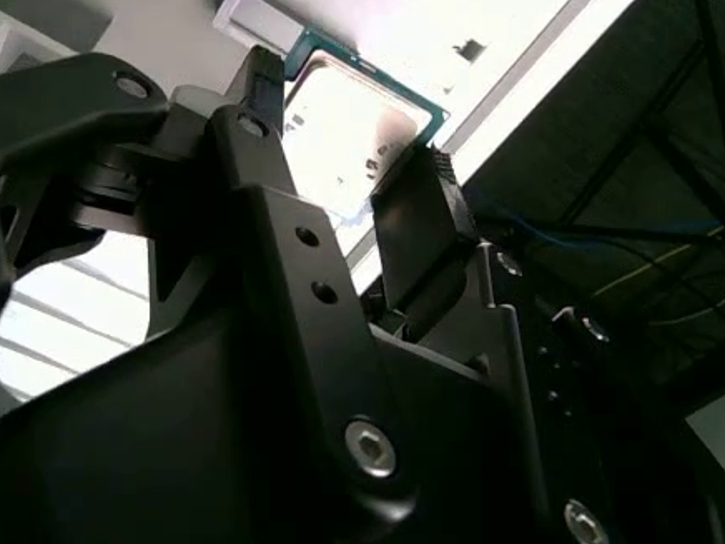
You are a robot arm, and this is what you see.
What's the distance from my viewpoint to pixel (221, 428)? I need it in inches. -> 2.7
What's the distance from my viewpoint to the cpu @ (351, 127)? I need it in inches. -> 5.9
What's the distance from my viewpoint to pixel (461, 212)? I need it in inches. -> 5.6
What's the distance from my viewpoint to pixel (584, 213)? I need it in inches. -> 53.1
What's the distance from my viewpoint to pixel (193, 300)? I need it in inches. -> 3.8
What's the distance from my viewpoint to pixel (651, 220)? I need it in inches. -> 53.7
